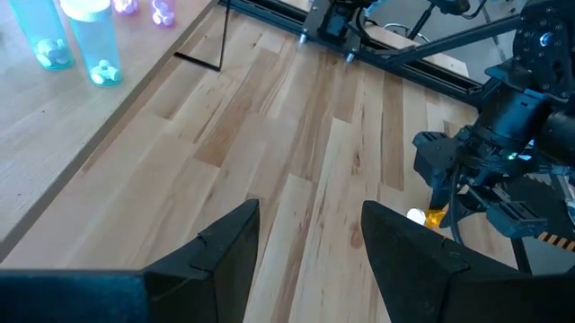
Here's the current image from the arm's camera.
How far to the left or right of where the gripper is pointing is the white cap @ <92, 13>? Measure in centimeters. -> left: 13.3
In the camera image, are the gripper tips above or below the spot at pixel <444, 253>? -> above
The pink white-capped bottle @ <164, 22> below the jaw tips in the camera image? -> no
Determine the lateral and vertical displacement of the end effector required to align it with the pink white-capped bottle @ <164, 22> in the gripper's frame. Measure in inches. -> left: 5.2 and up: 3.5
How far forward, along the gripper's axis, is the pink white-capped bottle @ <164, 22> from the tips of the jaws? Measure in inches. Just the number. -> 8.4
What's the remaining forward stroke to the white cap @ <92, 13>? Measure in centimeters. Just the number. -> 10.4
